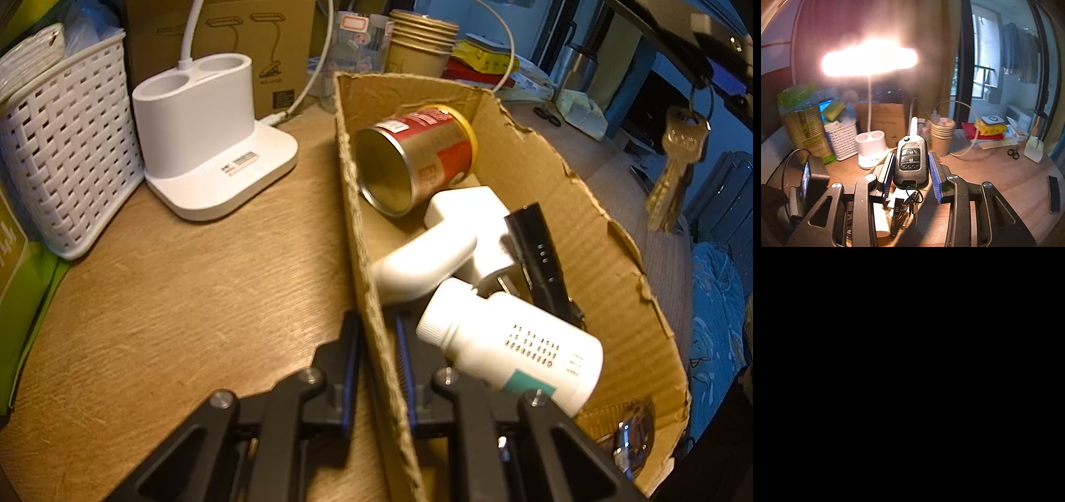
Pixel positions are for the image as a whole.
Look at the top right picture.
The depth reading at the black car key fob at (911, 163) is 10.8 cm.
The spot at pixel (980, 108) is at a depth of 198.5 cm.
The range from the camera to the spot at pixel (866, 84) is 41.8 cm.
